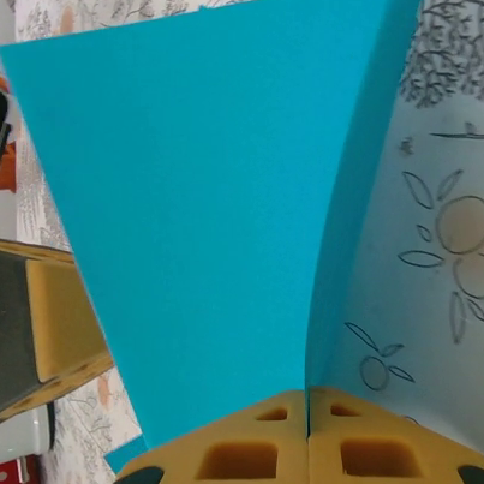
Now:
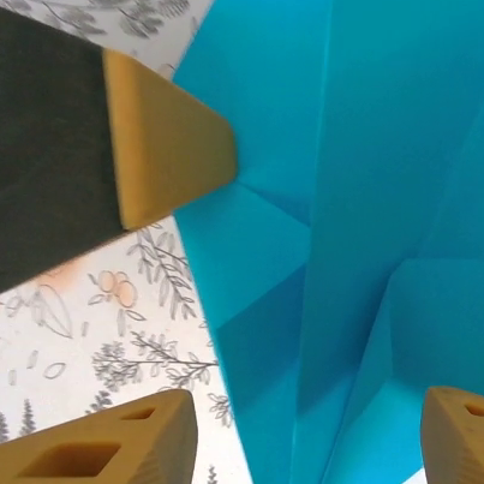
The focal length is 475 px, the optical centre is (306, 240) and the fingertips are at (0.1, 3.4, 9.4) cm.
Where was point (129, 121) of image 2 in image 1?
[40, 308]
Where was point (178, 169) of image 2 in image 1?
[77, 335]
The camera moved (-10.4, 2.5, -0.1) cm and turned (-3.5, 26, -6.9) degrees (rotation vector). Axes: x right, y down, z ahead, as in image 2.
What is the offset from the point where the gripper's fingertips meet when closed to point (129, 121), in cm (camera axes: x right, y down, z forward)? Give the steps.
Same point in image 1: (40, 308)
Lens distortion: small
Without the rotation = (40, 308) rotated by (3.5, -26, 6.9) degrees = (-384, 239)
Parallax in x = -384 - 129 = -513 px
Pixels from centre = -384 - 306 = -690 px
Depth = (focal length * move right - pixels from centre * move ahead) / parallax = (475 * (-10.4) - (-690) * (-0.1)) / (-513) = (-4940 - 69) / (-513) = -5009 / (-513) = 9.8 cm
Right of the camera = (x - centre x) * depth / focal length = (129 - 306) * 9.8 / 475 = -3.7 cm
Down from the camera = (y - centre y) * depth / focal length = (121 - 240) * 9.8 / 475 = -2.5 cm
Offset = (right, down, depth) - fingertips = (-3.7, -2.5, 9.8) - (0.1, 3.4, 9.4) = (-3.8, -5.9, 0.4) cm
Is that point where the fingertips would close? no
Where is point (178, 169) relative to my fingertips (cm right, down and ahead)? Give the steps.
Same point in image 1: (77, 335)
Lens distortion: small
Without the rotation = (77, 335) rotated by (3.5, -26, 6.9) degrees = (-305, 283)
Parallax in x = -305 - 178 = -483 px
Pixels from centre = -305 - 306 = -611 px
Depth = (focal length * move right - pixels from centre * move ahead) / parallax = (475 * (-10.4) - (-611) * (-0.1)) / (-483) = (-4940 - 61.1) / (-483) = -5001.1 / (-483) = 10.4 cm
Right of the camera = (x - centre x) * depth / focal length = (178 - 306) * 10.4 / 475 = -2.8 cm
Down from the camera = (y - centre y) * depth / focal length = (169 - 240) * 10.4 / 475 = -1.6 cm
Offset = (right, down, depth) - fingertips = (-2.8, -1.6, 10.4) - (0.1, 3.4, 9.4) = (-2.9, -5.0, 1.0) cm
Is that point where the fingertips would close? no
